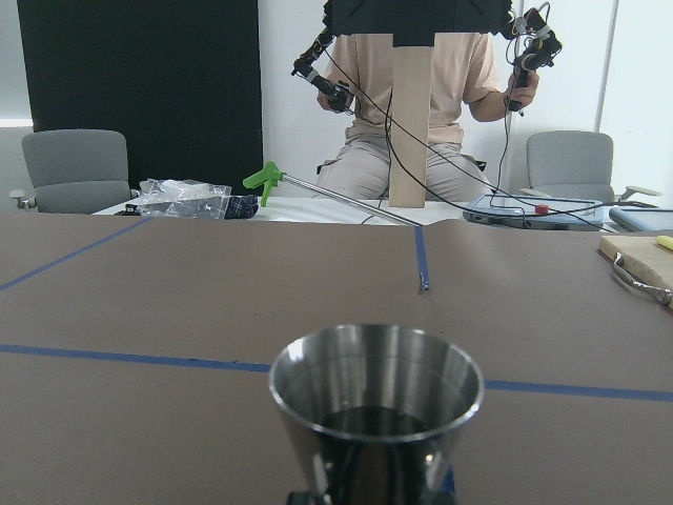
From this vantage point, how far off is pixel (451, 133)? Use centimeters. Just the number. 168.1
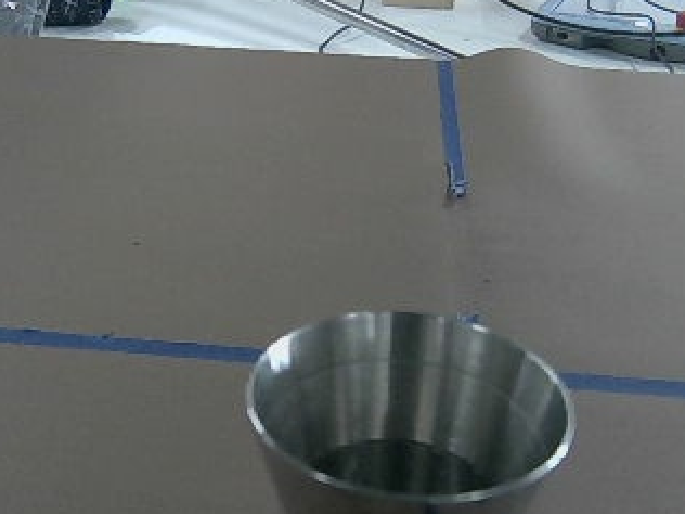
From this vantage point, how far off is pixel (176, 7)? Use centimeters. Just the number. 125.0
